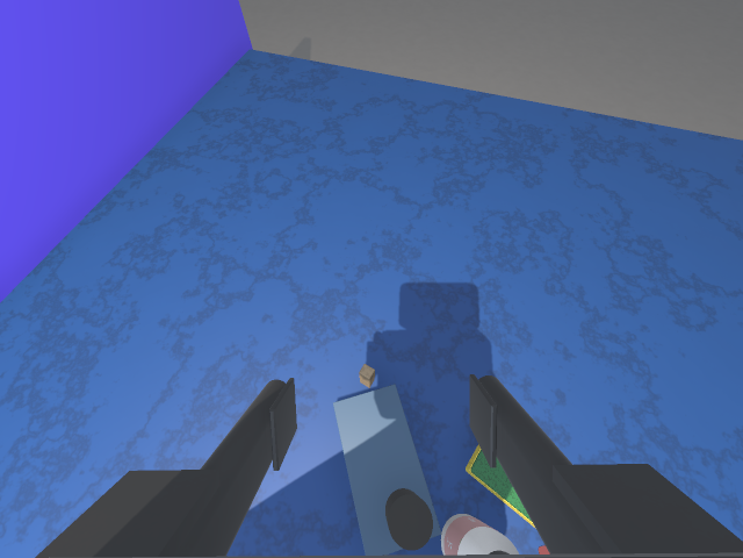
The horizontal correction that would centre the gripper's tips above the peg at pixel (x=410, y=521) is 7 cm.
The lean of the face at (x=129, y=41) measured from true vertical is 0 deg.
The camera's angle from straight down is 29 deg.
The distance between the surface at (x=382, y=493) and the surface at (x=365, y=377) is 11 cm.
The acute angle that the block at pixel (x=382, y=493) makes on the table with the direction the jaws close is 75 deg.
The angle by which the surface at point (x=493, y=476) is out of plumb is 90 deg.
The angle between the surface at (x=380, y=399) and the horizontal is 0 deg.
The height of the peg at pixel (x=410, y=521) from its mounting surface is 5 cm.
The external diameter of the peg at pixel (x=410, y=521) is 4 cm.
